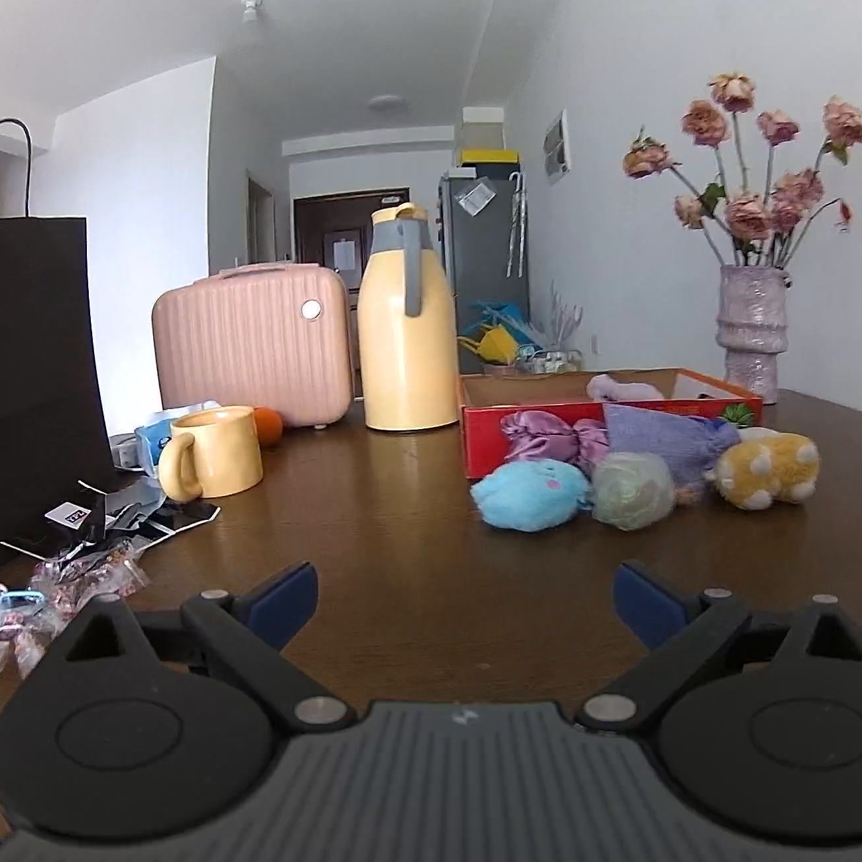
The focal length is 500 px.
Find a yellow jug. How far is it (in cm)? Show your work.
Pixel: (408, 332)
Edge pixels: (357, 322), (454, 313)
Size in pixels = √((454 - 357)² + (322 - 313)²) = 97 px
Actual size ≈ 13.0 cm
Depth = focal length · actual size / size in pixels = 500 · 13.0 / 97 = 67.0 cm
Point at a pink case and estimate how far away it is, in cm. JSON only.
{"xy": [252, 345], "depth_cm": 63.2}
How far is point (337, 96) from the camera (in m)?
3.028
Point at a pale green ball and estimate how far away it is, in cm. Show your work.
Pixel: (634, 489)
Edge pixels: (632, 531), (635, 453)
Size in pixels = √((635 - 632)² + (531 - 453)²) = 78 px
Actual size ≈ 5.6 cm
Depth = focal length · actual size / size in pixels = 500 · 5.6 / 78 = 35.9 cm
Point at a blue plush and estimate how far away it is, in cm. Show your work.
Pixel: (528, 494)
Edge pixels: (473, 500), (588, 492)
Size in pixels = √((588 - 473)² + (500 - 492)²) = 115 px
Actual size ≈ 8.7 cm
Depth = focal length · actual size / size in pixels = 500 · 8.7 / 115 = 37.8 cm
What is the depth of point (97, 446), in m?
0.440
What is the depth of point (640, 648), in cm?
22.2
